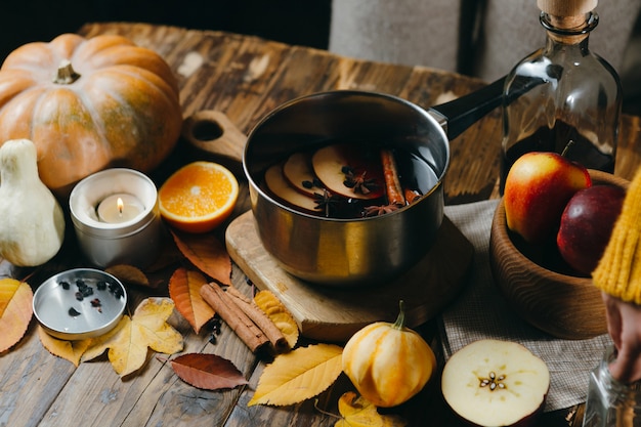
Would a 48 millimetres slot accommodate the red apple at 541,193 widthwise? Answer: no
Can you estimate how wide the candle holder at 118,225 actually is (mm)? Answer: ~77 millimetres
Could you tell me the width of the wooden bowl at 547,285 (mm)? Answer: ~130 millimetres
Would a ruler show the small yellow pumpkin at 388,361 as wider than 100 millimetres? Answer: no
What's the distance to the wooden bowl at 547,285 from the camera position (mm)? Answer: ~880 millimetres
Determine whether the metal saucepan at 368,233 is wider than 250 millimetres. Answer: no
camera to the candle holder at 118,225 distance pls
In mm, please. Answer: ~987 millimetres
